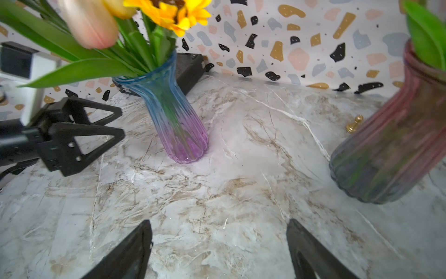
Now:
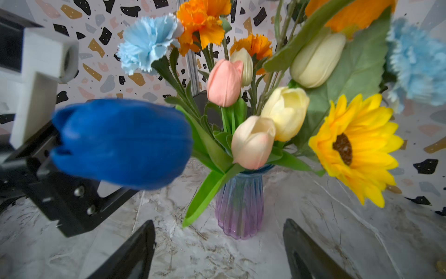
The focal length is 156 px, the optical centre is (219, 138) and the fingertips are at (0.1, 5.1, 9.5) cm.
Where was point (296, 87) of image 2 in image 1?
out of view
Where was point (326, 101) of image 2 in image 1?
out of view
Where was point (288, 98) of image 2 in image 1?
out of view
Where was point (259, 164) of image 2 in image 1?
[99, 34]
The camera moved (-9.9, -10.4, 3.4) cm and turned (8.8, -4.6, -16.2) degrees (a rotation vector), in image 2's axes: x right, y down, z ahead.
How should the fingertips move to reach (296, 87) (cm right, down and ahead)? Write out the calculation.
Match in image 1: out of view, so can't triangulate
Estimated depth ≈ 15.3 cm
Right of the camera ≈ 7.5 cm
Down from the camera ≈ -4.7 cm
From the fingertips = (right, down, depth) - fingertips = (7.5, -4.7, 15.3) - (0.1, 5.1, 9.5) = (7.4, -9.8, 5.8) cm
Between the fingers? no
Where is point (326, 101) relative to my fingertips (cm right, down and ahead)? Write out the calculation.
Match in image 1: out of view, so can't triangulate
Estimated depth ≈ 14.2 cm
Right of the camera ≈ 9.7 cm
Down from the camera ≈ -3.2 cm
From the fingertips = (right, down, depth) - fingertips = (9.7, -3.2, 14.2) - (0.1, 5.1, 9.5) = (9.6, -8.3, 4.7) cm
Between the fingers? no
